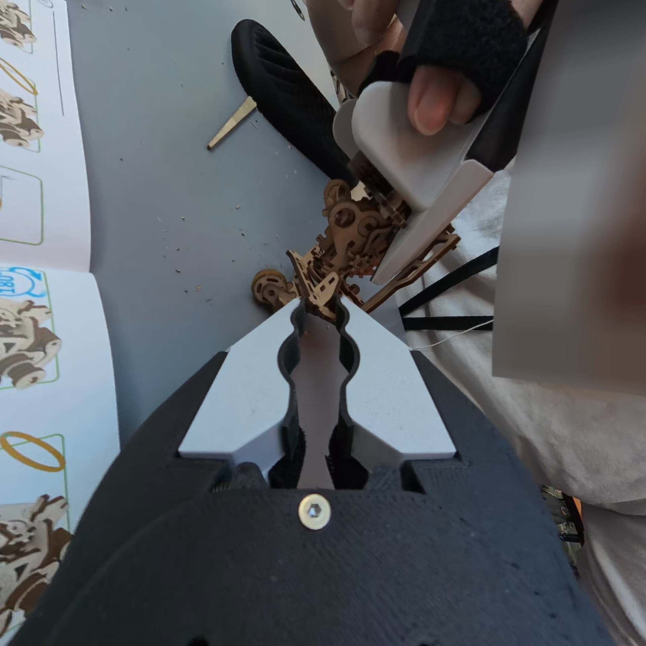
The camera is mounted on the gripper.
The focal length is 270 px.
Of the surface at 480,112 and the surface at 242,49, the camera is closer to the surface at 480,112.
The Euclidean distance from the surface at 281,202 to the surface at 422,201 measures 0.145 m.
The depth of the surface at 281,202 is 0.227 m.
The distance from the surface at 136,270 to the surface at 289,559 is 0.125 m.
